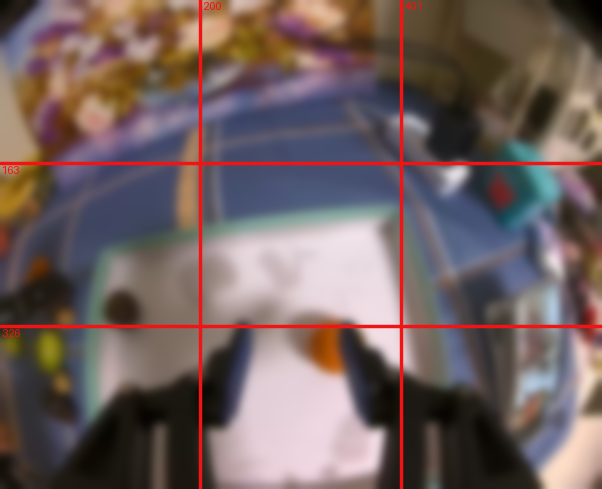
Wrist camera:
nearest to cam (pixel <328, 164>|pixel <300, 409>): pixel <300, 409>
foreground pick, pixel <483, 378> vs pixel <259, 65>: pixel <483, 378>
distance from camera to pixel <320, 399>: 15.3 cm
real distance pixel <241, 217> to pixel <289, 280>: 7.7 cm
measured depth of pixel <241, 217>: 22.6 cm
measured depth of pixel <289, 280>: 20.0 cm
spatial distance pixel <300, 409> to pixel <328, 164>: 23.8 cm
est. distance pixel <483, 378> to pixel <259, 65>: 44.4 cm
